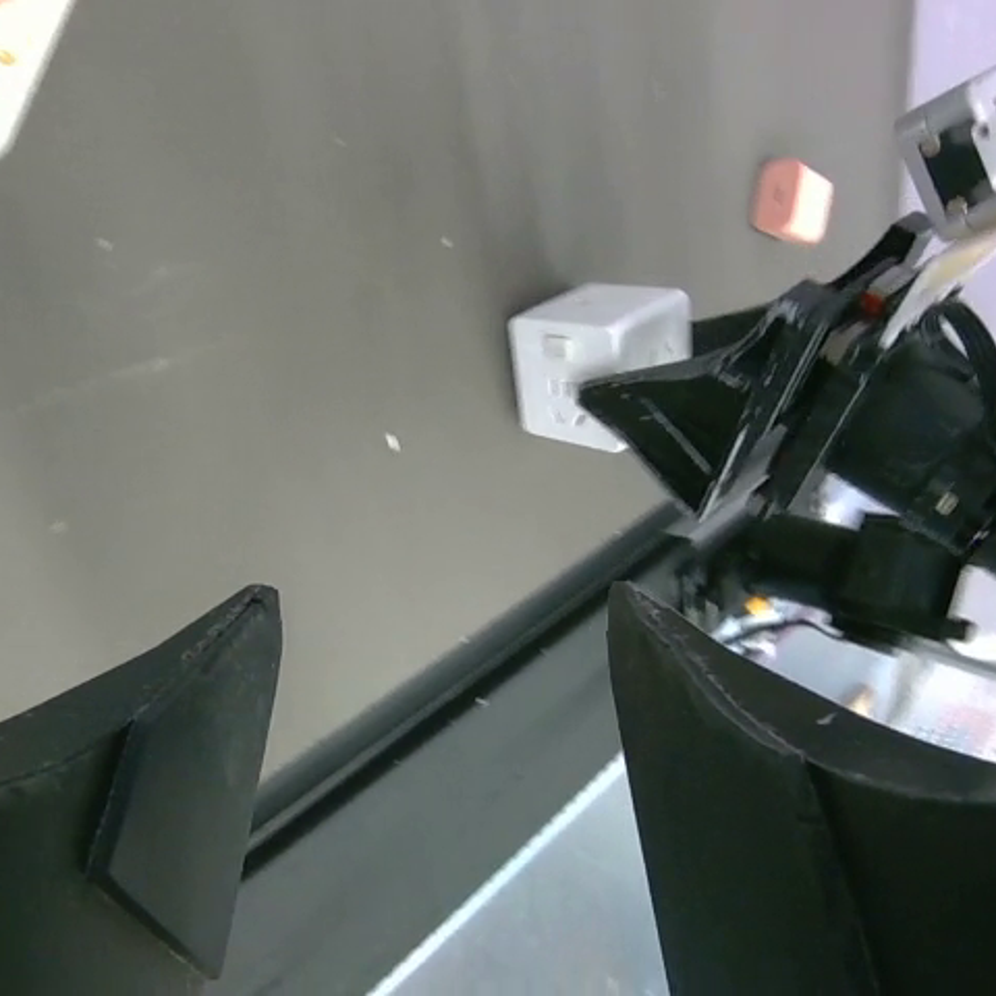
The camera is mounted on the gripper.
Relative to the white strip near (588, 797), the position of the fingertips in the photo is higher.
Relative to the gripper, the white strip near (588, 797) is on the right.
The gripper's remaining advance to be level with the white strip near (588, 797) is 10.9 centimeters.
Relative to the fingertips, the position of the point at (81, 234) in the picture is higher.
